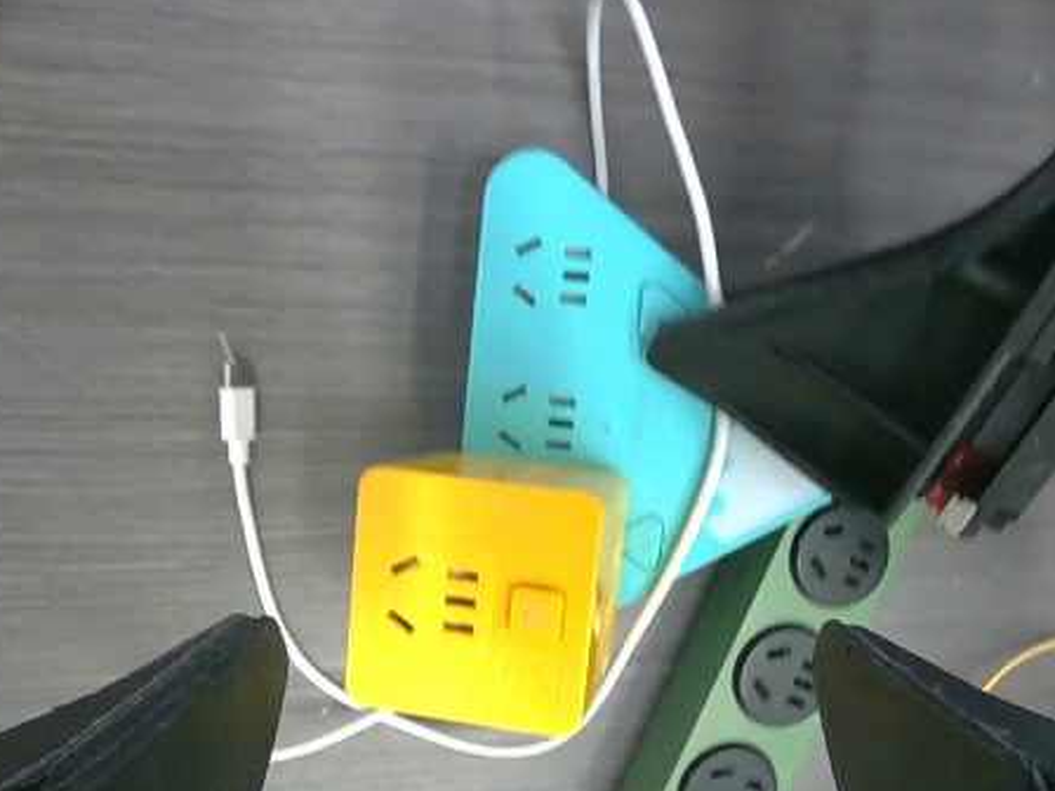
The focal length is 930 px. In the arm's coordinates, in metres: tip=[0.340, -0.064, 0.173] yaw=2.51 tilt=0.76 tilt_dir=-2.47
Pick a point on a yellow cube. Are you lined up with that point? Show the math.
Yellow cube: at (486, 556)
Going straight down, the gripper lands at: (482, 559)
Offset right in the picture ~ 0.001 m
Offset up in the picture ~ 0.001 m
Picture right, in the arm's axes = (cos(yaw), sin(yaw)) = (cos(2.51), sin(2.51)) = (-0.807, 0.590)
Picture up, in the arm's axes = (-sin(yaw), cos(yaw)) = (-0.590, -0.807)
Move = offset right * picture right + offset up * picture up = 0.001 * (-0.807, 0.590) + 0.001 * (-0.590, -0.807) = (-0.001, 0.000) m
New position = tip + move = (0.340, -0.064) + (-0.001, 0.000) = (0.339, -0.064) m
Length of the move = sqrt((-0.001)**2 + 0.000**2) = 0.001 m
Lined up (within 0.02 m)? 0.001 < 0.02, so yes
